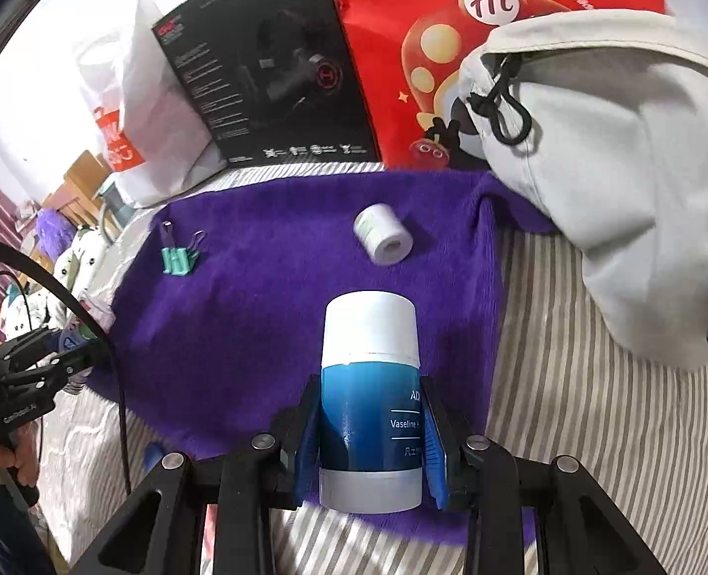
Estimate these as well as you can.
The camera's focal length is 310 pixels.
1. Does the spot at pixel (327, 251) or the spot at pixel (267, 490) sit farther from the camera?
the spot at pixel (327, 251)
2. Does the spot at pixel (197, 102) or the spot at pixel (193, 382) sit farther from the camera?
the spot at pixel (197, 102)
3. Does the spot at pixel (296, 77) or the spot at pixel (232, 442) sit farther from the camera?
the spot at pixel (296, 77)
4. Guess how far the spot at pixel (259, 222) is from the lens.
263 millimetres
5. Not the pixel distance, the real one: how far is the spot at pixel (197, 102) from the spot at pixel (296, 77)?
142 millimetres
